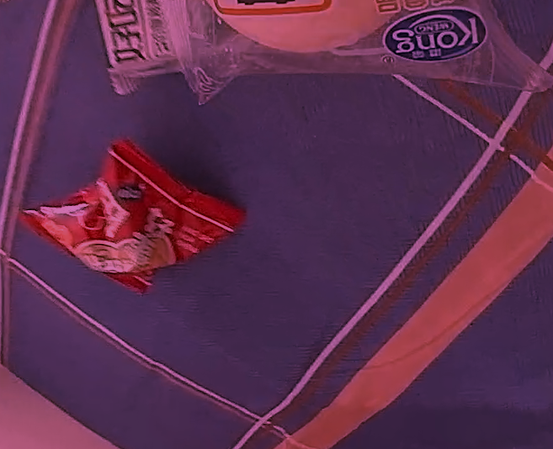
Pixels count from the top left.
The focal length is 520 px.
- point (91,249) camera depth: 21.9 cm
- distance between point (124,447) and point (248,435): 14.5 cm
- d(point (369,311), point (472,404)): 8.5 cm
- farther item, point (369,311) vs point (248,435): Point (248,435)
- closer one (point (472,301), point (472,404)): Point (472,301)
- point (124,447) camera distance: 40.5 cm
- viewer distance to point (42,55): 22.9 cm
